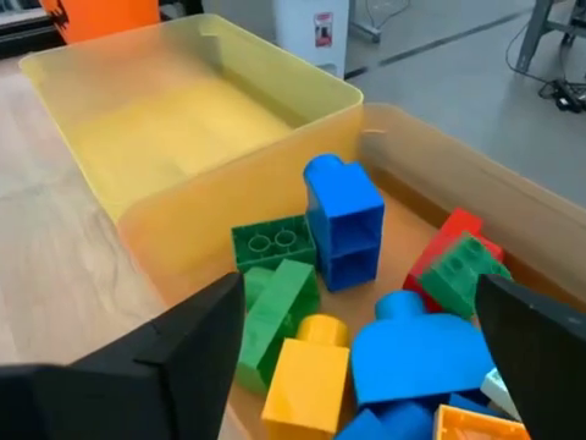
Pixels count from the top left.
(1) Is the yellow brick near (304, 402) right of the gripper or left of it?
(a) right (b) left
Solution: (b) left
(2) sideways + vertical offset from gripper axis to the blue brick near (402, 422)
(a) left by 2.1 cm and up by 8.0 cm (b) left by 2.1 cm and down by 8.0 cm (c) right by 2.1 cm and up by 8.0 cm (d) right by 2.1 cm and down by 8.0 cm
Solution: (d) right by 2.1 cm and down by 8.0 cm
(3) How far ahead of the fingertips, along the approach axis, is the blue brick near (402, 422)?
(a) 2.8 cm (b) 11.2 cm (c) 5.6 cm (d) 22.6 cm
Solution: (a) 2.8 cm
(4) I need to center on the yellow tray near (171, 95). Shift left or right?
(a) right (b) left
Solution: (b) left
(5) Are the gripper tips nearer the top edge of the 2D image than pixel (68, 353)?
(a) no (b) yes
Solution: (b) yes
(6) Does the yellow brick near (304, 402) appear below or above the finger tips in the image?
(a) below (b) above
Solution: (a) below
